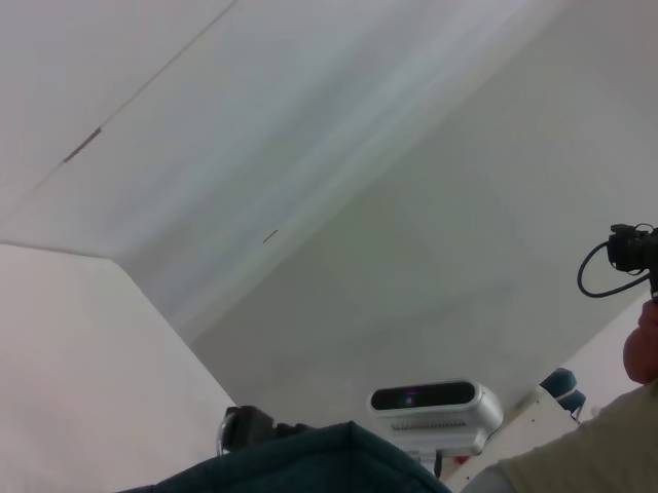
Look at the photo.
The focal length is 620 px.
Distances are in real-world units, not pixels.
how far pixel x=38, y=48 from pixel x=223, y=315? 1.137 m
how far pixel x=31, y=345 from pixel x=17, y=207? 0.129 m
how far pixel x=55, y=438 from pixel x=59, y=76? 0.258 m
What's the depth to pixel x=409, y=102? 1.135 m
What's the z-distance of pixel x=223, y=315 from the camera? 1.513 m
